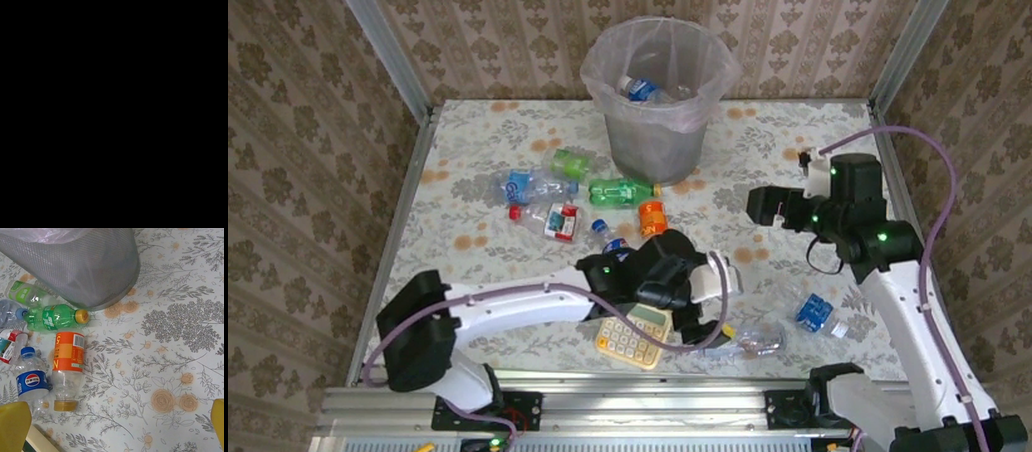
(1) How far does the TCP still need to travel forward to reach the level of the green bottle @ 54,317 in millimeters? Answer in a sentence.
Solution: The fingertips would come level with the green bottle @ 54,317 after a forward move of 307 millimeters.
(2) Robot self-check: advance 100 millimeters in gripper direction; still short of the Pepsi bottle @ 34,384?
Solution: yes
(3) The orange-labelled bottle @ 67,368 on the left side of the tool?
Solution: yes
